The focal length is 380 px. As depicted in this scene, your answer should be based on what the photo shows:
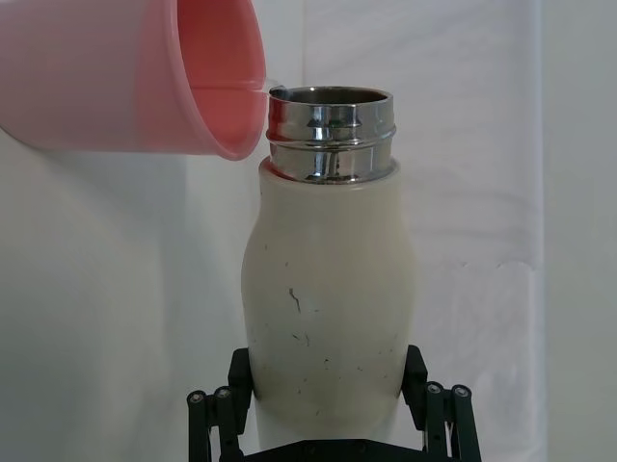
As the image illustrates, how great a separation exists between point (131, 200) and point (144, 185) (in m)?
0.01

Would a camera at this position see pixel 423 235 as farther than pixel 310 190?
Yes

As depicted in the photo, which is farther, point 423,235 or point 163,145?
point 423,235

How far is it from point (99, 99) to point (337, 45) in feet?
1.57

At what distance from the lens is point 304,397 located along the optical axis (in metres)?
0.14

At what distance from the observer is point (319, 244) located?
115 millimetres

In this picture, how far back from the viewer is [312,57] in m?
0.53

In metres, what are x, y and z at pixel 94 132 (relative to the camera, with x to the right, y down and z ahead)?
(-0.072, -0.035, 0.126)

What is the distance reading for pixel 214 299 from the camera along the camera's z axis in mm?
293

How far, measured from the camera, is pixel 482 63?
469 mm

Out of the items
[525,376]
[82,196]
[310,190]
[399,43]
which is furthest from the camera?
[399,43]

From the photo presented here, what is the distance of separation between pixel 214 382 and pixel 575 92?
53.8cm

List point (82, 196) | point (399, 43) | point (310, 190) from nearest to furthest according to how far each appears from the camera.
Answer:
point (310, 190) → point (82, 196) → point (399, 43)

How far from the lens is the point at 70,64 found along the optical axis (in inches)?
4.35

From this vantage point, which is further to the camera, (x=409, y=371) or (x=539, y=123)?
(x=539, y=123)

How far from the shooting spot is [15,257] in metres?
0.14

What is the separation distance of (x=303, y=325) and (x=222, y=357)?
0.670 feet

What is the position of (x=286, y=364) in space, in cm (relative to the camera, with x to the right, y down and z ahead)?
(-0.9, 4.6, 13.7)

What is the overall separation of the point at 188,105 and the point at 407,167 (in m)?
0.41

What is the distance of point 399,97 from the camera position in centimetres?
49.4

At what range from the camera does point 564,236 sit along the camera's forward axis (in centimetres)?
47.5

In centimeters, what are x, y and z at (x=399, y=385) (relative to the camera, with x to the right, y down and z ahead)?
(3.5, 5.9, 15.1)

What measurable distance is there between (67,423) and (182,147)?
134 mm
